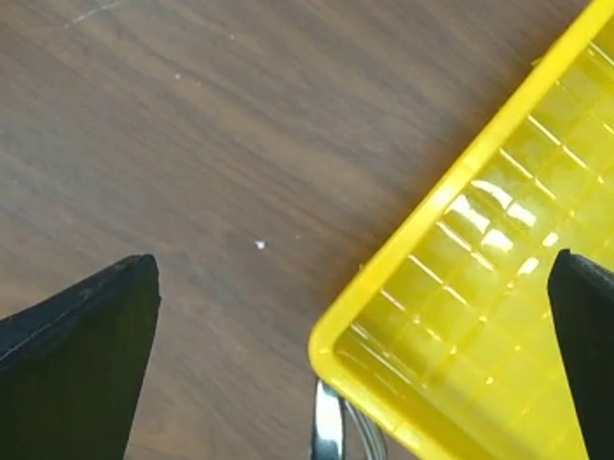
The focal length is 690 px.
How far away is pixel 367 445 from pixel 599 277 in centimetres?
30.4

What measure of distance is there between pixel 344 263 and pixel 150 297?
25.2 centimetres

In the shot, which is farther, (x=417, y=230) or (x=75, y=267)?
(x=75, y=267)

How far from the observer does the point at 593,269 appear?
0.414ft

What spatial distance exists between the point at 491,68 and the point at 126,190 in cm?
21.8

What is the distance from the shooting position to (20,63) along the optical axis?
0.39 metres

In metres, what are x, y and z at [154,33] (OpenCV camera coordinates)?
(-0.085, -0.110, 0.385)

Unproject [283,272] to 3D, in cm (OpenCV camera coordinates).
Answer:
(-1.3, 2.4, 39.5)

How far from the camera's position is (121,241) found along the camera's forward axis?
15.56 inches

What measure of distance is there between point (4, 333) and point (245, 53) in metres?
0.30

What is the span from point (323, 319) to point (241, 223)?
87 mm

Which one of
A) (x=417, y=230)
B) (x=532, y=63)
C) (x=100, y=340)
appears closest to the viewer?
(x=100, y=340)

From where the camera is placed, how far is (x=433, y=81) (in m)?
0.38

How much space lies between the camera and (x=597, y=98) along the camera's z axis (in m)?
0.38

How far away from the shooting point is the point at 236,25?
383 millimetres

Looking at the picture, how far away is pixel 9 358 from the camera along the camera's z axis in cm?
9.3

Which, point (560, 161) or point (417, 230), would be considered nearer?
point (417, 230)

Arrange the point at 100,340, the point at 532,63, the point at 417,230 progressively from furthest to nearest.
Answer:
the point at 532,63 → the point at 417,230 → the point at 100,340

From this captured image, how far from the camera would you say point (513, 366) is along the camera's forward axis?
0.40 metres

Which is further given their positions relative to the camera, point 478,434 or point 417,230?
point 478,434

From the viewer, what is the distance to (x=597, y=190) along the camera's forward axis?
0.39 metres

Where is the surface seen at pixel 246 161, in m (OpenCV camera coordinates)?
(-0.033, -0.039, 0.390)

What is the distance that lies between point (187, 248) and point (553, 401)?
9.08 inches
